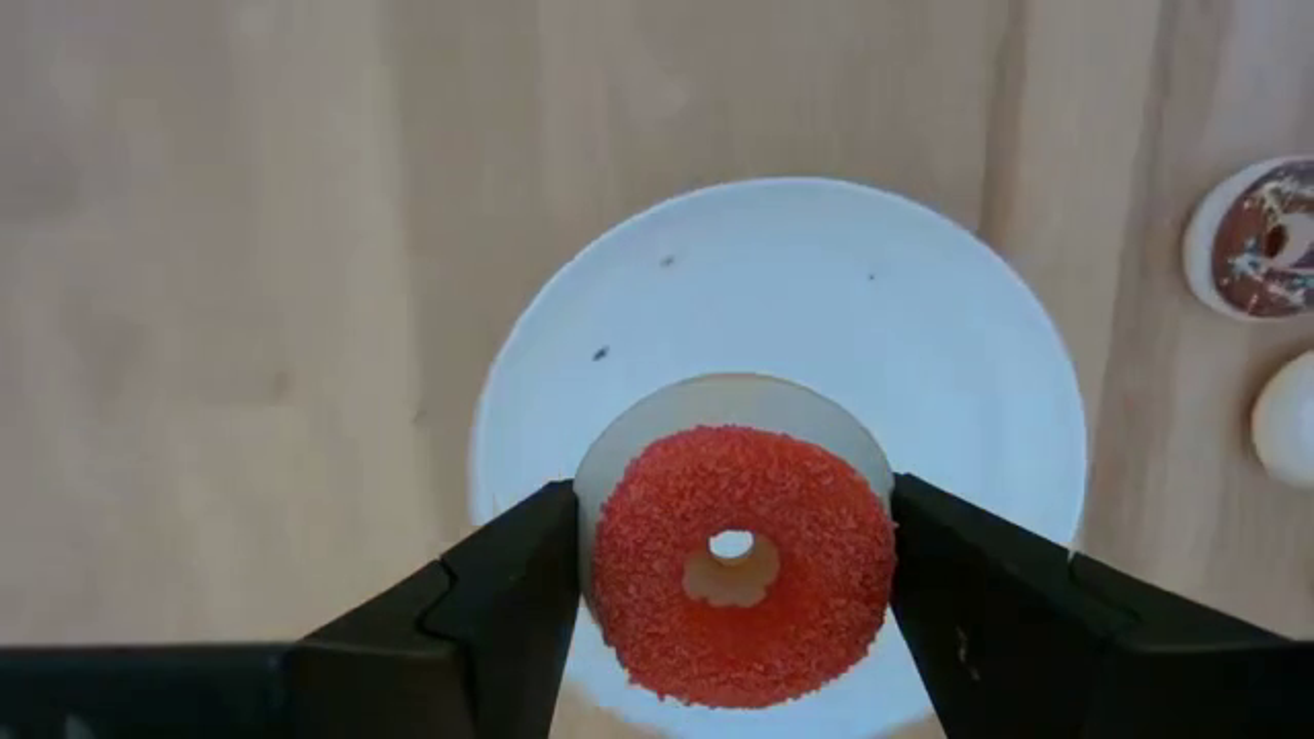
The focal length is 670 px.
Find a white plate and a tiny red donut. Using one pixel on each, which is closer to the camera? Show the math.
White plate: at (805, 280), depth ≈ 21.1 cm
Tiny red donut: at (719, 479), depth ≈ 8.3 cm
Depths: 8.3 < 21.1
Answer: tiny red donut
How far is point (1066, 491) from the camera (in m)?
0.21
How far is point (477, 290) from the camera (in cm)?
21.4
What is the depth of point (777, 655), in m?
0.09
